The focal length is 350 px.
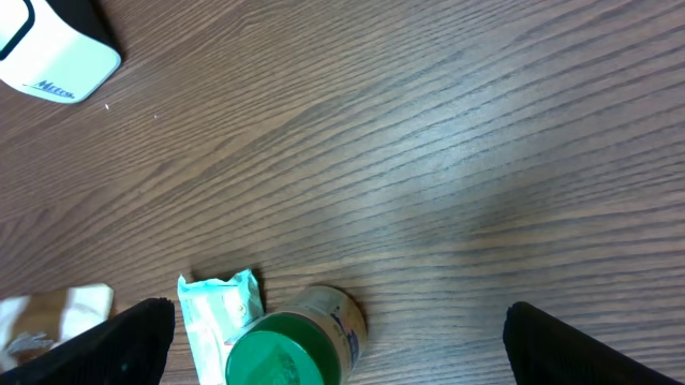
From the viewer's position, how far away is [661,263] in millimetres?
200

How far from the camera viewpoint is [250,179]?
289mm

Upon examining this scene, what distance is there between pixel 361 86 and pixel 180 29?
7.05 inches

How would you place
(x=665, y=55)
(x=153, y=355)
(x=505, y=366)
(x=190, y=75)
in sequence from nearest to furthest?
1. (x=153, y=355)
2. (x=665, y=55)
3. (x=505, y=366)
4. (x=190, y=75)

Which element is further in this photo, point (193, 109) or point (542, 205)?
point (193, 109)

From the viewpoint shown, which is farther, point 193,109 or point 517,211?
point 193,109

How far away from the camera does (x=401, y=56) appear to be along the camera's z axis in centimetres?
24.2

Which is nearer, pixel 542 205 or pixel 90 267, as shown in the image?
pixel 542 205

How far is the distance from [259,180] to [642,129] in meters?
0.26

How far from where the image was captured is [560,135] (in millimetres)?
213

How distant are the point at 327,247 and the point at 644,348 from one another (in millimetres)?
207

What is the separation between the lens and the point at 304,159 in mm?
272

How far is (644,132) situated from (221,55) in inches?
11.91

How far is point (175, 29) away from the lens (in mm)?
306

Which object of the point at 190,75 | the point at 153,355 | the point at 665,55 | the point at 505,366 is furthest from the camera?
the point at 190,75

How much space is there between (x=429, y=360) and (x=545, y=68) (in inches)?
8.27

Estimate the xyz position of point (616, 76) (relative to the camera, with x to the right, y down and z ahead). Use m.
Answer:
(0.160, -0.068, 0.202)

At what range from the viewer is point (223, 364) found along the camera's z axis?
10.90 inches

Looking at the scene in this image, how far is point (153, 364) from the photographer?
0.285ft

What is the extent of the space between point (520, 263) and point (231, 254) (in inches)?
8.86

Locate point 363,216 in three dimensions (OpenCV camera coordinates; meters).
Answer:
(0.016, 0.017, 0.258)

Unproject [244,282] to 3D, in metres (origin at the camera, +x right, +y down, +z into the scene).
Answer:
(-0.077, 0.071, 0.275)

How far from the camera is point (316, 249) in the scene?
0.27m
